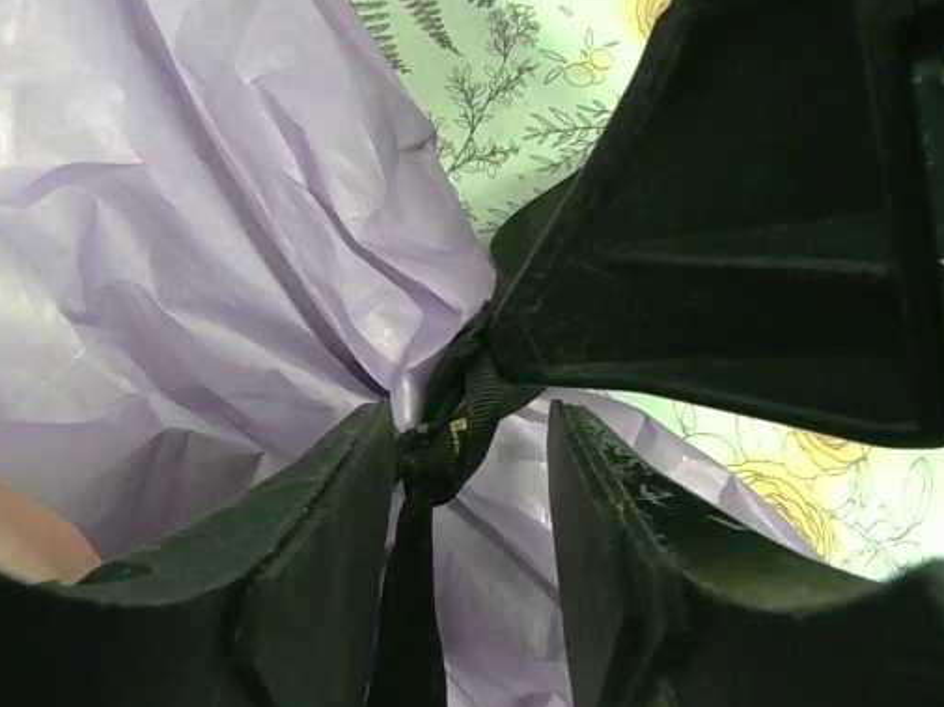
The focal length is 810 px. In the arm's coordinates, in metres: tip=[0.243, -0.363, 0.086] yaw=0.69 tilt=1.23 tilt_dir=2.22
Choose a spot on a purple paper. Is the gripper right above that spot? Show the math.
Purple paper: at (75, 224)
Going straight down, the gripper lands at: (464, 428)
Error right in the image ≈ -0.089 m
Error up in the image ≈ 0.052 m
Image right, in the arm's axes = (cos(yaw), sin(yaw)) = (cos(0.69), sin(0.69)) = (0.771, 0.637)
Image up, in the arm's axes = (-sin(yaw), cos(yaw)) = (-0.637, 0.771)
Move = error right · image right + error up · image up = -0.089 · (0.771, 0.637) + 0.052 · (-0.637, 0.771) = (-0.102, -0.017) m
Target = tip + move = (0.243, -0.363) + (-0.102, -0.017) = (0.141, -0.380) m
Length of the move = √((-0.102)² + (-0.017)²) = 0.103 m
Lined up (within 0.02 m)? 0.103 ≥ 0.02, so no
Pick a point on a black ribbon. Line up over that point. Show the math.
Black ribbon: at (443, 448)
Going straight down, the gripper lands at: (464, 428)
Error right in the image ≈ -0.005 m
Error up in the image ≈ -0.004 m
Image right, in the arm's axes = (cos(yaw), sin(yaw)) = (cos(0.69), sin(0.69)) = (0.771, 0.637)
Image up, in the arm's axes = (-sin(yaw), cos(yaw)) = (-0.637, 0.771)
Move = error right · image right + error up · image up = -0.005 · (0.771, 0.637) + (-0.004) · (-0.637, 0.771) = (-0.001, -0.006) m
Target = tip + move = (0.243, -0.363) + (-0.001, -0.006) = (0.242, -0.369) m
Length of the move = √((-0.001)² + (-0.006)²) = 0.006 m
Lined up before moving (within 0.02 m)? 0.006 < 0.02, so yes
